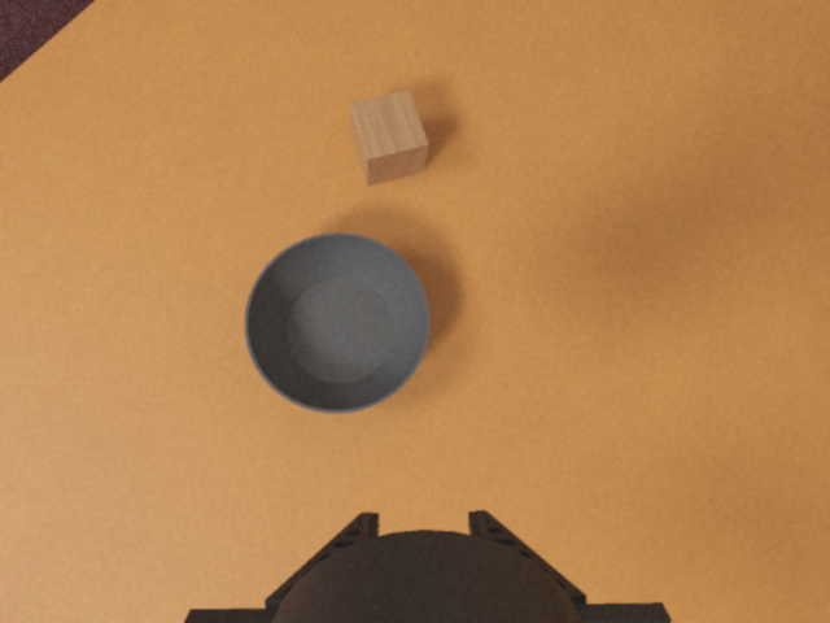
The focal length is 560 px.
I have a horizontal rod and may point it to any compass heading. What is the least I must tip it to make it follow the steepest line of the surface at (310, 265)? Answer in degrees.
Around 53°
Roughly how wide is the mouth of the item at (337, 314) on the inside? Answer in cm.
Around 9.6 centimetres
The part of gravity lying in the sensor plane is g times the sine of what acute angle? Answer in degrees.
Around 13°
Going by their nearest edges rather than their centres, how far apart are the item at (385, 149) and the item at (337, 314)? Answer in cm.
Around 4.5 centimetres
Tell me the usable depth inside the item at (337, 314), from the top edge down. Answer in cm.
Around 3.0 centimetres
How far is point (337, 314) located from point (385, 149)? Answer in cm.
Around 10.0 centimetres
